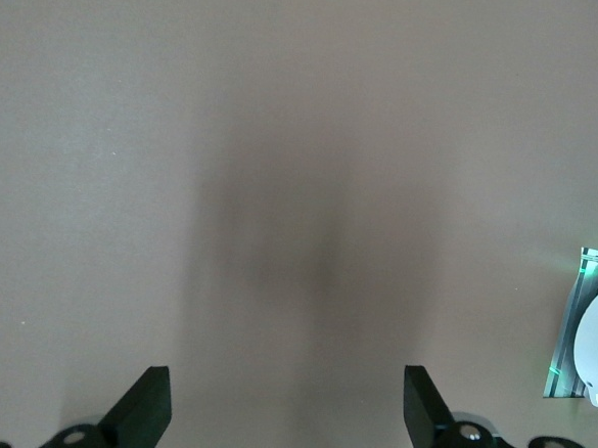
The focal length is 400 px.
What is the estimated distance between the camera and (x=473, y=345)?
17.44 inches

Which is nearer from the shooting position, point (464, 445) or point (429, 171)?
point (464, 445)

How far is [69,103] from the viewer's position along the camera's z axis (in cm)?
29.6

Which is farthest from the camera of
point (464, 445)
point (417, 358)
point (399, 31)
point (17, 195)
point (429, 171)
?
point (417, 358)

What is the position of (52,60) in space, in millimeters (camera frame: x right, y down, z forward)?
(-178, -118, 290)

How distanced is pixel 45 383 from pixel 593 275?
603mm

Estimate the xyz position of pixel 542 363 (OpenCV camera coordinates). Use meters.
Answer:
(0.304, 0.175, 0.481)

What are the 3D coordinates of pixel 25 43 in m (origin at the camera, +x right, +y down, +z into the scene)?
(-0.193, -0.127, 0.284)

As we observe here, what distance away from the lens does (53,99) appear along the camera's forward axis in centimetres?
29.3

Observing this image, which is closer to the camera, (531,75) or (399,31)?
(399,31)

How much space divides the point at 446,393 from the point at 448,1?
1.353 ft

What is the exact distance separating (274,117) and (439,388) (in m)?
0.341

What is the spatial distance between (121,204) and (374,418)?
0.329m

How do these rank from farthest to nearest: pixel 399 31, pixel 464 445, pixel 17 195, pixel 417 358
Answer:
pixel 417 358, pixel 399 31, pixel 17 195, pixel 464 445

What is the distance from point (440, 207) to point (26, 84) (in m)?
0.369

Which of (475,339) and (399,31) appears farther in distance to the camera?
(475,339)

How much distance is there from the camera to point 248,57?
32.9 centimetres

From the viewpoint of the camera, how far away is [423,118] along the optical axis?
384 mm

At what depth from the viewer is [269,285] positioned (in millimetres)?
361

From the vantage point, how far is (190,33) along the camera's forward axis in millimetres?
314

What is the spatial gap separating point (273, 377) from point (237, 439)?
66 mm

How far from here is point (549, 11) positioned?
0.412 meters

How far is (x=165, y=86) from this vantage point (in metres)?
0.313
